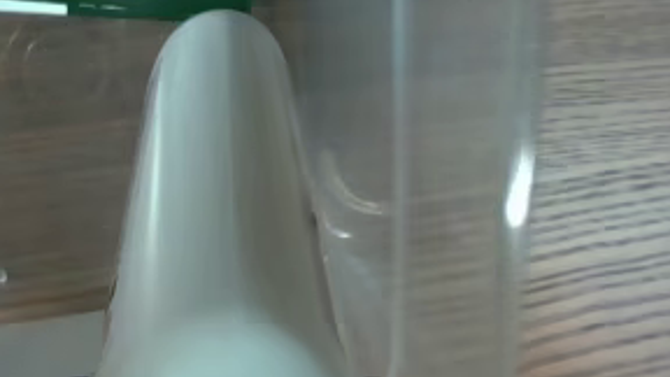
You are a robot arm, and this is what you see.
[request] does the point at (101,292) exceed 0.3 meters in distance from the camera
[reply] No.
[request] Does the point at (540,52) lie beyond 0.35 meters of the camera?
[reply] No.
[request] Estimate the distance from the camera to the point at (643,80). Answer in metres. Reply in plain English.
[reply] The point at (643,80) sits about 0.224 meters away.
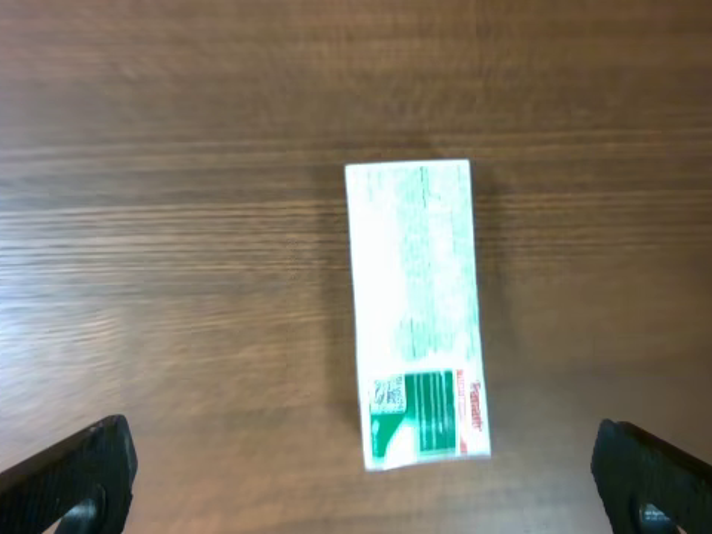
[request] does the point at (279,109) exceed 0.37 meters in distance from the camera
[reply] No.
[request] Does the point at (113,269) lie beyond 0.12 meters of the camera?
[reply] Yes.
[request] Estimate the distance from the camera to the point at (254,119). Answer in metres. Reply in plain English.
[reply] The point at (254,119) sits about 0.218 meters away.
